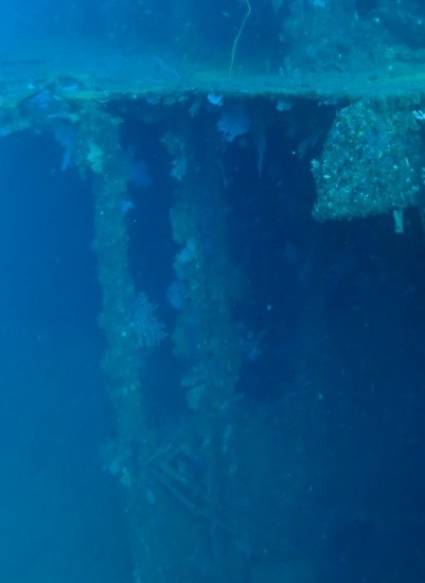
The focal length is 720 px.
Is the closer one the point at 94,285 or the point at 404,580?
the point at 404,580

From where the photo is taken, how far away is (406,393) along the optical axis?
12.1 ft

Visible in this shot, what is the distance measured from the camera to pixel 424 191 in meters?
2.62

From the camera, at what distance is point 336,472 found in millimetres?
4369

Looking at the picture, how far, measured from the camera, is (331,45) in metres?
4.76

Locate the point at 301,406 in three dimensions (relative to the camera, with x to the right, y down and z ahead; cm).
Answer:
(55, 67, 448)

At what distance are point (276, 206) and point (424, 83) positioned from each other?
114 cm

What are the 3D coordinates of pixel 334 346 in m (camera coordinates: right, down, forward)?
(0.68, 0.29, 4.05)

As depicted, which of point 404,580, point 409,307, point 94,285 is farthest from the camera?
point 94,285

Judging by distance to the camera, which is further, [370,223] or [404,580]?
[404,580]

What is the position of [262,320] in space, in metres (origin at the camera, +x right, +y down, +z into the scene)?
(0.31, 0.16, 4.48)

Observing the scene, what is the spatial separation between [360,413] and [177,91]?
204cm

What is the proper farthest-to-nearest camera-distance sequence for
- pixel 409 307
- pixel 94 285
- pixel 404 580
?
pixel 94 285 > pixel 404 580 > pixel 409 307

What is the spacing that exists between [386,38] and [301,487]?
3.02 metres

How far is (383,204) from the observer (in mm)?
2553

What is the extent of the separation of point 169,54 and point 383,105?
4.80 metres

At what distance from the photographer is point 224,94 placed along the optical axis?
3.64 meters

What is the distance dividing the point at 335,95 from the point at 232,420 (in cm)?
240

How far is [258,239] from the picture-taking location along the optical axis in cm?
433

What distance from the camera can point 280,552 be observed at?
477 cm

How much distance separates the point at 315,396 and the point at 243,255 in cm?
93

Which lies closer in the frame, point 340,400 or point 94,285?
point 340,400

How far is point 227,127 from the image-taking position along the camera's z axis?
3858mm
